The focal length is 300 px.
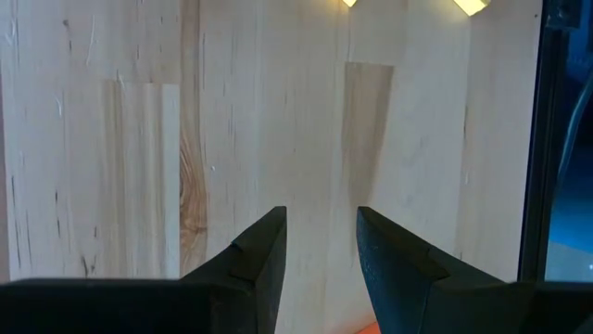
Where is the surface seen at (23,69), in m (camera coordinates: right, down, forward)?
(-0.145, -0.053, 0.157)

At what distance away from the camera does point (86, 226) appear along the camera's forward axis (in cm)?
17.2

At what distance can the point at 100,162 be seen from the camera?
0.168 meters

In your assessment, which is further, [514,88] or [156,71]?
[514,88]

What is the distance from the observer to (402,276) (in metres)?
0.071

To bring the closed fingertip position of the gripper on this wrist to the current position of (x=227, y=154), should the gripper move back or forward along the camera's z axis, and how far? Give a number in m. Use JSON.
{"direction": "forward", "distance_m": 0.068}

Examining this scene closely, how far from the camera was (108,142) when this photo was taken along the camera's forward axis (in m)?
0.167

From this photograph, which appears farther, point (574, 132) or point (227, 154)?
point (574, 132)

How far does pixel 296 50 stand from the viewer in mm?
177

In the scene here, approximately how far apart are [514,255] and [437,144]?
0.344ft

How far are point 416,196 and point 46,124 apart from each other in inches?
8.81

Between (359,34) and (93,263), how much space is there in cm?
20.9

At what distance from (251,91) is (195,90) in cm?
3.2

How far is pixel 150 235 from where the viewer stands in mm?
178

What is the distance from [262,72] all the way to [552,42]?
0.197 meters

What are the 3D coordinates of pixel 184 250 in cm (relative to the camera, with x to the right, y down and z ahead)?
(-6.9, 4.9, 18.1)

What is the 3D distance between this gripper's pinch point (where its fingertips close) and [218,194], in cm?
9.1

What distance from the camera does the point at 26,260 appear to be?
6.64 inches

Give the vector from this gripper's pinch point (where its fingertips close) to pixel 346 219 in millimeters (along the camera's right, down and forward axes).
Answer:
(22, 13, 87)

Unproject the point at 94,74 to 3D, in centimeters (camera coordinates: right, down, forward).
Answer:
(-11.1, -5.2, 16.2)

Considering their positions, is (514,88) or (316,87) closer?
(316,87)

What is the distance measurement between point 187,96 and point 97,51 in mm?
52

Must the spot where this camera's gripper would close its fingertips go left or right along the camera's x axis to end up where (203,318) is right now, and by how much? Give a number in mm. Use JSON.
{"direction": "left", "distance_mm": 22}

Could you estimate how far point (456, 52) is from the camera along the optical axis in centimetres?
19.3

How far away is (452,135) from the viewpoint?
0.652 ft
